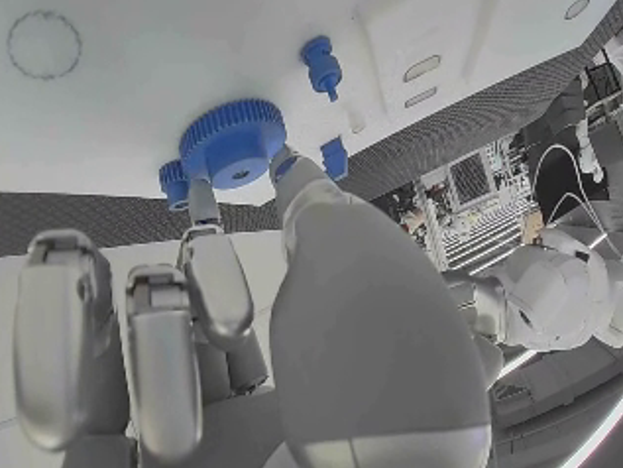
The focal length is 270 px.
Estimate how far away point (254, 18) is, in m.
0.085
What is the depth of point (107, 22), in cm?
6.3
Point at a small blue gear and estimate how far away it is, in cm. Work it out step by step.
Location: (230, 146)
Opposite edges: (181, 162), (284, 128)
Apparent size = sqrt((284 - 181)**2 + (162 - 128)**2) = 108 px
True size ~ 5.8 cm
Distance from the camera = focal length * true size / apparent size = 270 * 5.8 / 108 = 14.5 cm
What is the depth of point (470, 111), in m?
0.265
